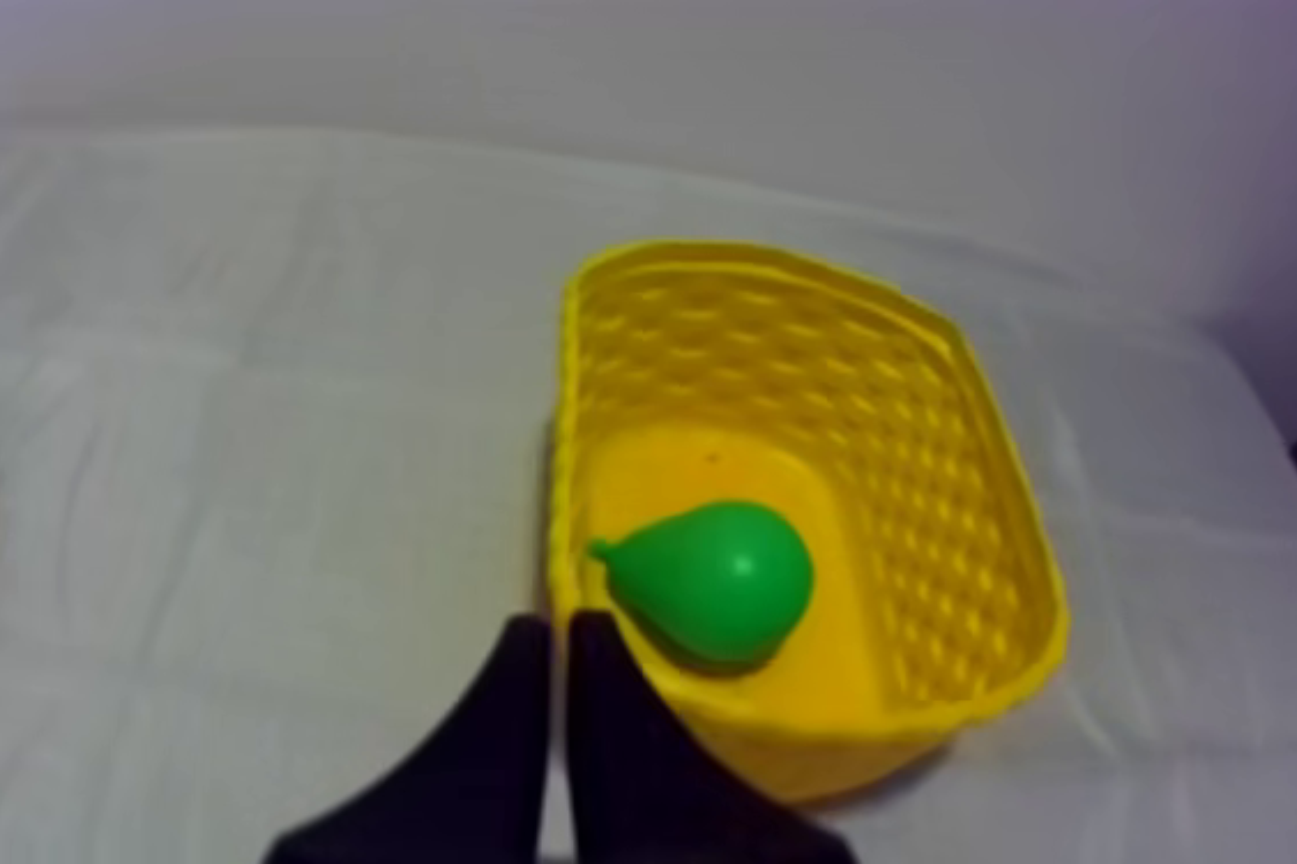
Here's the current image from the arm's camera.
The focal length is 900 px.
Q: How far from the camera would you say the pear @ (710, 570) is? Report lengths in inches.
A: Maybe 12.9in.
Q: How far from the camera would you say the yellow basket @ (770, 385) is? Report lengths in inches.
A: Maybe 16.5in.
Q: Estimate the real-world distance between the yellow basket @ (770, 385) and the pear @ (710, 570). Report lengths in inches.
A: Around 4.9in.
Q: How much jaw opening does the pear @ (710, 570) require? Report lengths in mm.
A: 70mm or so.
